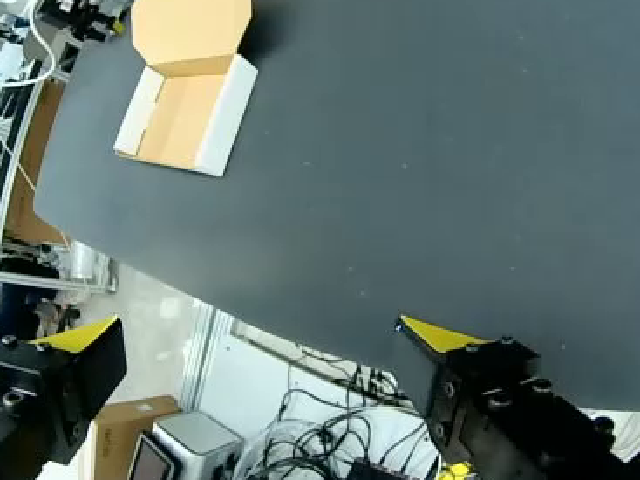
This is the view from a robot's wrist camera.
Question: What's the as-the-crow-flies distance from the point at column 267, row 28 to the box at column 190, row 112? Answer in centimeters. Number only.
Answer: 15.1

Question: For this photo, is the box at column 190, row 112 or the point at column 110, row 28 closer to the camera?
Answer: box at column 190, row 112

Question: what is distance of the point at column 199, row 114 to the camera
Answer in centimeters. Number only.
Answer: 43.6

Question: Find the depth of the point at column 140, row 121. Answer in centimeters. Number only.
Answer: 48.1

Question: If I'm looking through this camera, how far away is the point at column 454, row 416? Answer in centimeters. Number only.
Answer: 7.9

Question: How far into the scene is the point at column 333, row 344, counting from the camera? Answer in centimeters. Number only.
Answer: 31.7

Question: Looking at this photo, what's the depth of the point at column 267, row 28? Answer in centimeters. Number only.
Answer: 40.7

